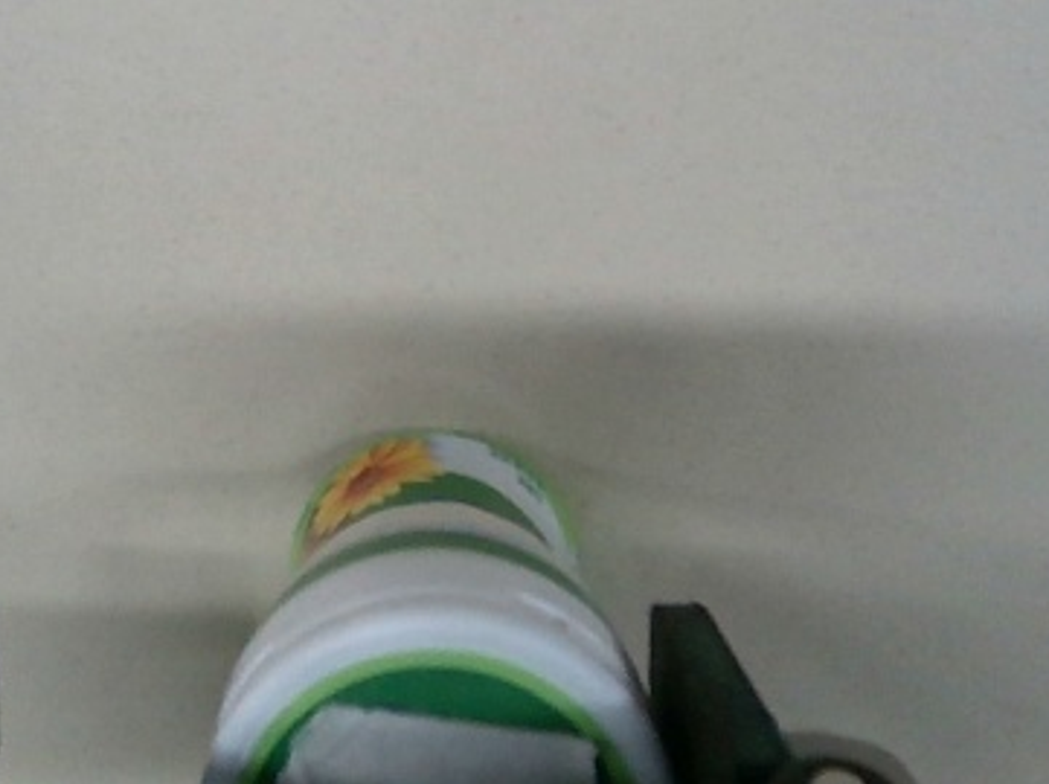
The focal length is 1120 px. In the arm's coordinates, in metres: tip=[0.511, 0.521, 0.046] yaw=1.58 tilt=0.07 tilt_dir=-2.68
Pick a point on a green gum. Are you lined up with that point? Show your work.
Green gum: at (437, 695)
Going straight down, the gripper lands at: (326, 615)
Gap right in the image ≈ 0.016 m
Gap up in the image ≈ 0.006 m, ignoring height (the point only appears below the landing spot because of the viewpoint)
Image right, in the arm's axes = (cos(yaw), sin(yaw)) = (cos(1.58), sin(1.58)) = (-0.009, 1.000)
Image up, in the arm's axes = (-sin(yaw), cos(yaw)) = (-1.000, -0.009)
Move = gap right * image right + gap up * image up = 0.016 * (-0.009, 1.000) + 0.006 * (-1.000, -0.009) = (-0.006, 0.016) m
Goal = tip + move = (0.511, 0.521) + (-0.006, 0.016) = (0.505, 0.537) m
Distance to move = sqrt((-0.006)^2 + 0.016^2) = 0.017 m
Lined up (within 0.02 m)? 0.017 < 0.02, so yes
